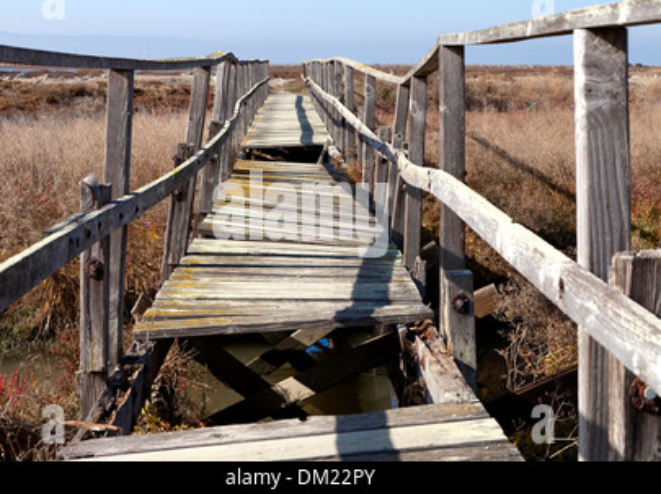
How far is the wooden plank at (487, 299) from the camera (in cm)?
448.8
